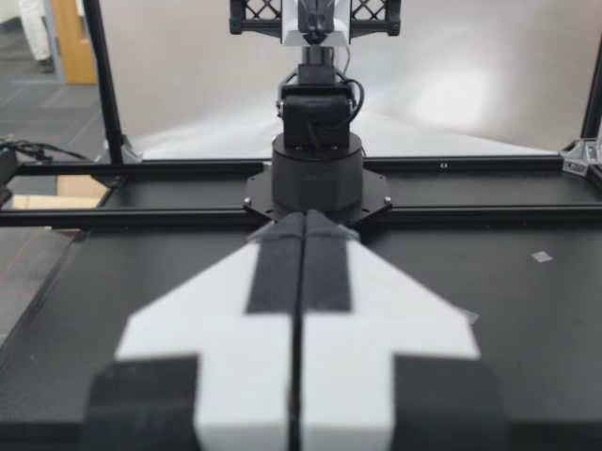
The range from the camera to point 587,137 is 40.0 in.
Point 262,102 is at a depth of 40.8 in.
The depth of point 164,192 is 37.2 in.
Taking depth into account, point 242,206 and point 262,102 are 10.5 in apart.
